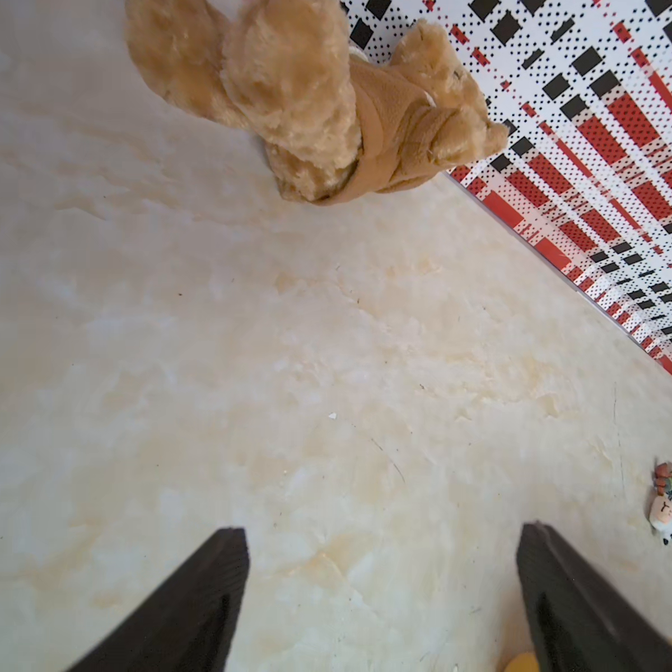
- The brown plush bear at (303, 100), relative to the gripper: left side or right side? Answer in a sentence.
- To line up with the brown plush bear at (303, 100), the gripper must shift left.
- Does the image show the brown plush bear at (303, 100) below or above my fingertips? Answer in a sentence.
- In the image, the brown plush bear at (303, 100) is above the fingertips.
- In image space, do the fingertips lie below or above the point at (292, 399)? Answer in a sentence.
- The fingertips appear below the point at (292, 399) in the picture.
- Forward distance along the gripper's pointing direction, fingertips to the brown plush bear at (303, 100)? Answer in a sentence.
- The axial distance from the jaws to the brown plush bear at (303, 100) is 6.2in.
